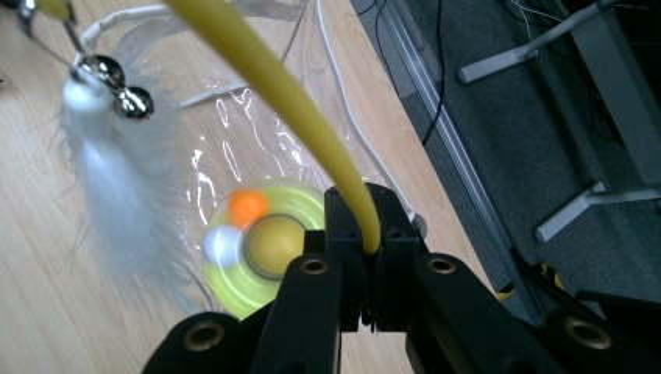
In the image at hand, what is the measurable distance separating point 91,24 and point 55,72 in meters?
0.075

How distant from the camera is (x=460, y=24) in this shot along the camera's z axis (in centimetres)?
154.9

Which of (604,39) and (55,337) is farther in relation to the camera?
(604,39)

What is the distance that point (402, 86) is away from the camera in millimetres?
1398

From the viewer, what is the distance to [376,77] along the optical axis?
0.545m

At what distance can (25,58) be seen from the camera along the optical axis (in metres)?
0.390

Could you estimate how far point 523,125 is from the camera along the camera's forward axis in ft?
5.223

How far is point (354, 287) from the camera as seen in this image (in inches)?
3.24

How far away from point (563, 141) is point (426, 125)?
0.799m

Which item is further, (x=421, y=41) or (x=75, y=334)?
(x=421, y=41)

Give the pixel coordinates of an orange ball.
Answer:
[248, 206]

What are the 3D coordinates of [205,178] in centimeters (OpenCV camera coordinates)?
(-16.0, -1.1, 43.4)

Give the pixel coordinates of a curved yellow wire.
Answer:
(289, 97)

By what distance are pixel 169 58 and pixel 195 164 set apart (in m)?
0.144

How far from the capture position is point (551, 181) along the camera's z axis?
1603 mm

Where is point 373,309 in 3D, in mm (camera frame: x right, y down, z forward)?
(11, 31, 85)

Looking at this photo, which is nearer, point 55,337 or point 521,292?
point 55,337

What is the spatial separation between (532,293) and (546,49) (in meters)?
1.224

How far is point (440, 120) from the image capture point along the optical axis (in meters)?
1.424
